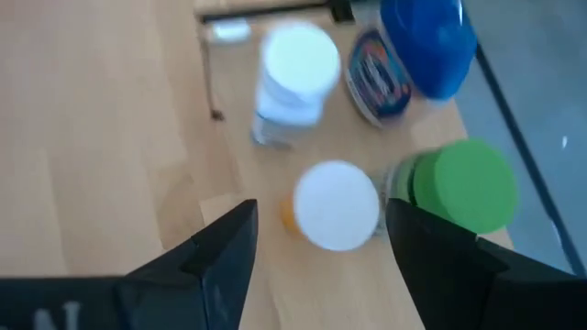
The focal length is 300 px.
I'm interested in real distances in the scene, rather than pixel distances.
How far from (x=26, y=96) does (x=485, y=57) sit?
5.878ft

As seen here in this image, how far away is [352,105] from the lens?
0.237m

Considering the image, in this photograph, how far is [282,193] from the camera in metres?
0.210

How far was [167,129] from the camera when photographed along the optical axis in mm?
319

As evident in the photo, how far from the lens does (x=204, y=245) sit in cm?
6.9

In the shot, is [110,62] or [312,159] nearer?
[312,159]

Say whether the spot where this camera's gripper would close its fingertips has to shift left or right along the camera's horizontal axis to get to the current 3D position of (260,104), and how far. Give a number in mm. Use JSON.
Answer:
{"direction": "left", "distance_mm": 27}

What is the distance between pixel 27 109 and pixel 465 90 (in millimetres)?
1591

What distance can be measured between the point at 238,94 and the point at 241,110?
0.012m

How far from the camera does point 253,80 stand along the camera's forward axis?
19.5 centimetres

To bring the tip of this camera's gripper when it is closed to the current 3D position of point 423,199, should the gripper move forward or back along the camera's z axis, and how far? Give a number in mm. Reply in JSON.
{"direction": "forward", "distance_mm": 28}

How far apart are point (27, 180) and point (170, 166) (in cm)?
13.1

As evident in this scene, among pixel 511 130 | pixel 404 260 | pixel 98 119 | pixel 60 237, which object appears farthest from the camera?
pixel 511 130

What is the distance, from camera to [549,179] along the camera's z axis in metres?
1.369

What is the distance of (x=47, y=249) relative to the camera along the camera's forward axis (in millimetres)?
270

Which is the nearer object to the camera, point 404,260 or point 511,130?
point 404,260

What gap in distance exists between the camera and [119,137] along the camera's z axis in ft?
1.013

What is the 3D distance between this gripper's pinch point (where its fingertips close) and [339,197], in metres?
0.040

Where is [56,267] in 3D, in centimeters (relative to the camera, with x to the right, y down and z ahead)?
(-21.5, 9.5, 26.8)

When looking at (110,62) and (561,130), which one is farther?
(561,130)

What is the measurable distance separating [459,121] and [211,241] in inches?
9.96

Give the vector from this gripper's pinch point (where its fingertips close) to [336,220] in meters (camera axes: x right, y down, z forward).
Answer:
(0.011, 0.009, 0.035)

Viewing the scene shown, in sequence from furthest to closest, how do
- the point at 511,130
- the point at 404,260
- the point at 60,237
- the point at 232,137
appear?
the point at 511,130, the point at 60,237, the point at 232,137, the point at 404,260

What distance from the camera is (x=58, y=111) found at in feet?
1.003

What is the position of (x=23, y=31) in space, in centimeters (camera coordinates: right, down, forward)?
(-30.4, -14.9, 33.3)

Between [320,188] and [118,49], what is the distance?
0.325 metres

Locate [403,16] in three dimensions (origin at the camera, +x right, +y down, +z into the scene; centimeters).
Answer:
(6.0, -8.0, 16.0)
